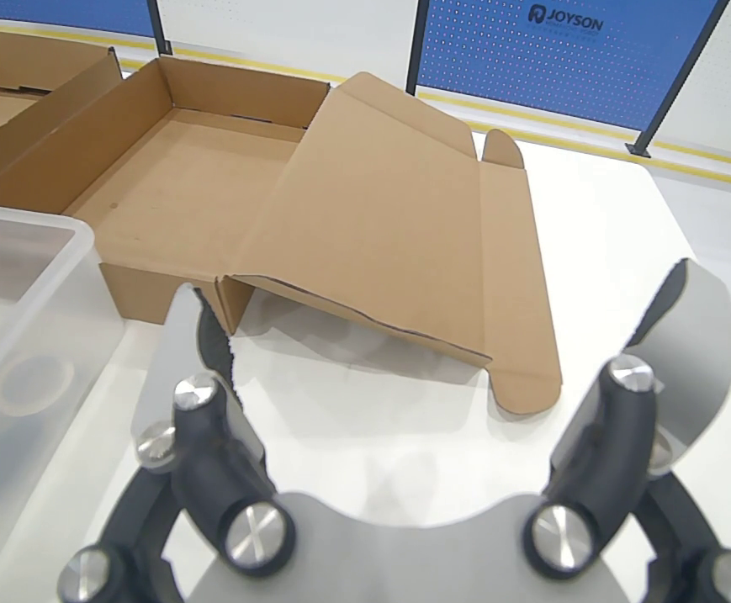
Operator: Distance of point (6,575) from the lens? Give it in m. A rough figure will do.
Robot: It's roughly 0.23 m from the lens.
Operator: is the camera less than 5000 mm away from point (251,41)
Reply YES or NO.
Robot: YES
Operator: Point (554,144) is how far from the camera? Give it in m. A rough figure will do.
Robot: It's roughly 2.08 m from the lens.
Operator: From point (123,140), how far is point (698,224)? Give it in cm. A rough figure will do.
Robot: 226 cm or so.
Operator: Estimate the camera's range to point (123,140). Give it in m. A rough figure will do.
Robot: I'd say 0.45 m.
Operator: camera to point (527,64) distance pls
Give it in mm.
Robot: Maybe 2006 mm.
